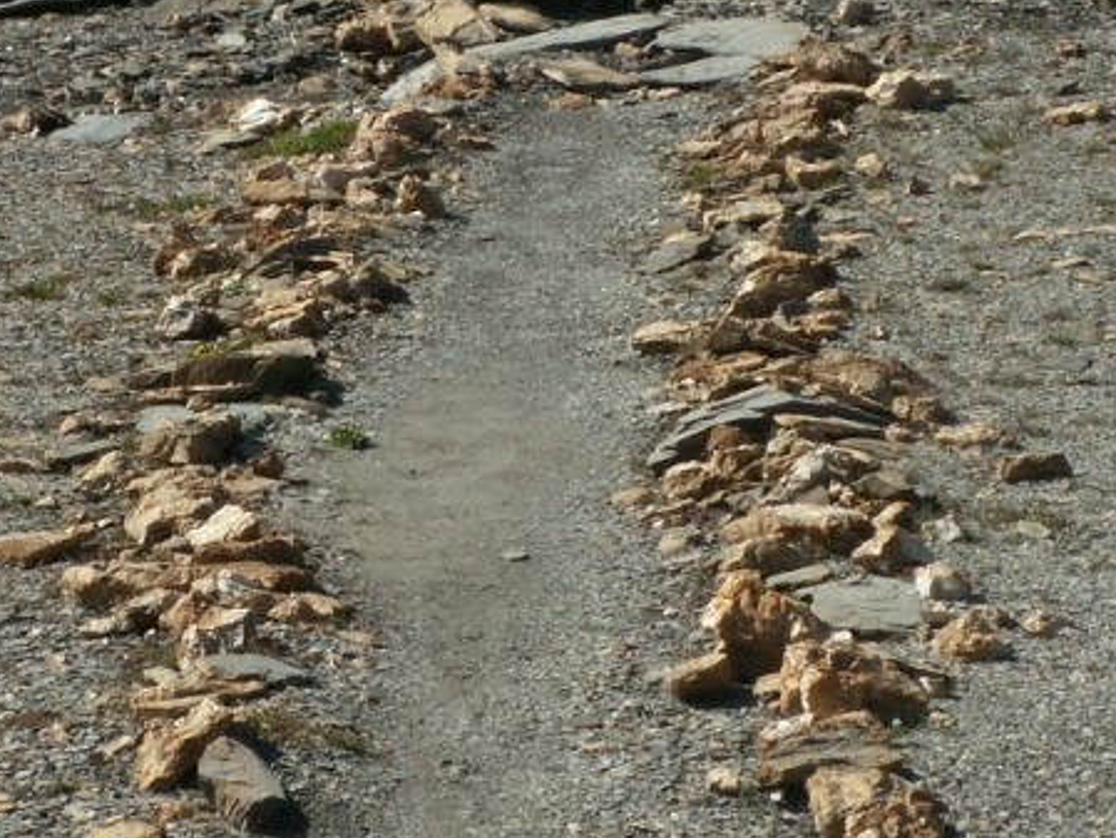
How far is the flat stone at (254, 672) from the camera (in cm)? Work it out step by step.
Edges: (196, 664), (312, 680)
True size ≈ 23.2 cm
Size in pixels = √((312 - 196)² + (680 - 664)²) = 117 px
Focal length ≈ 8650 px
Depth = focal length × true size / size in pixels = 8650 × 23.2 / 117 = 1715.2 cm
